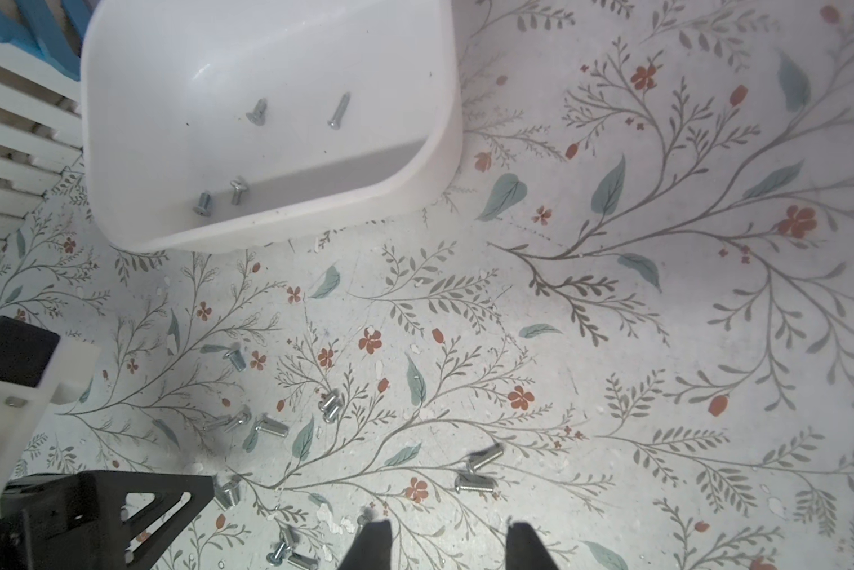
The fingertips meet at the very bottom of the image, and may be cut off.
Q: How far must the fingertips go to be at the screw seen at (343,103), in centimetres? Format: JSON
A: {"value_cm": 26.6}
